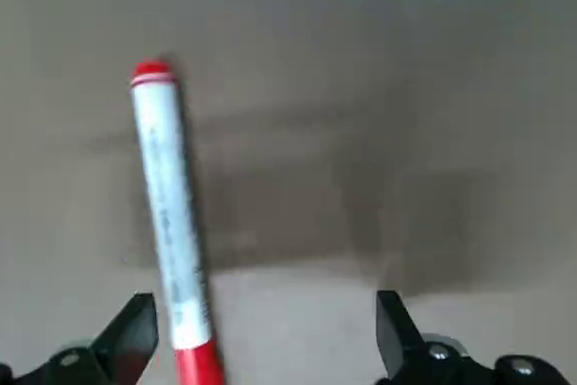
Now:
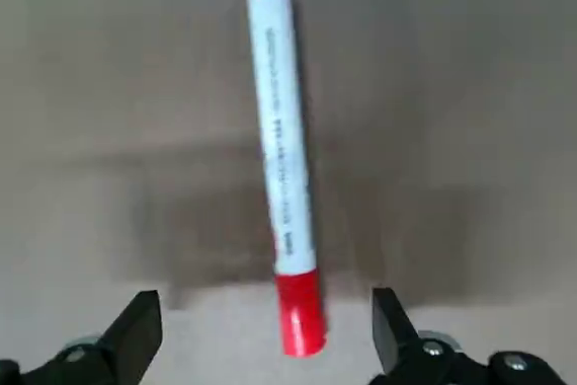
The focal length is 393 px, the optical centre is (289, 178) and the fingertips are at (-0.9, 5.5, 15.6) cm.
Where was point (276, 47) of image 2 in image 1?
[159, 141]
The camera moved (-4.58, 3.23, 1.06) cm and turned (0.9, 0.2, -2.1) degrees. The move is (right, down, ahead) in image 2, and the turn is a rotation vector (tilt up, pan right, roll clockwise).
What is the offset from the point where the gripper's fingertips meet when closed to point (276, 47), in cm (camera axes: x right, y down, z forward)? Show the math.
Match in image 1: (159, 141)
Lens distortion: small
Corrected for the turn = (159, 141) rotated by (-0.9, -0.2, 2.1) degrees = (159, 142)
Parallax in x = 159 - 276 = -117 px
Pixels from centre = 159 - 289 = -130 px
Depth = (focal length * move right - pixels from centre * move ahead) / parallax = (393 * (-4.58) - (-130) * 1.06) / (-117) = (-1799.94 - (-137.8)) / (-117) = -1662.14 / (-117) = 14.2 cm
Right of the camera = (x - centre x) * depth / focal length = (276 - 289) * 14.2 / 393 = -0.5 cm
Down from the camera = (y - centre y) * depth / focal length = (47 - 178) * 14.2 / 393 = -4.7 cm
Offset = (right, down, depth) - fingertips = (-0.5, -4.7, 14.2) - (-0.9, 5.5, 15.6) = (0.4, -10.2, -1.4) cm
Would closing now pinch that exact spot? no
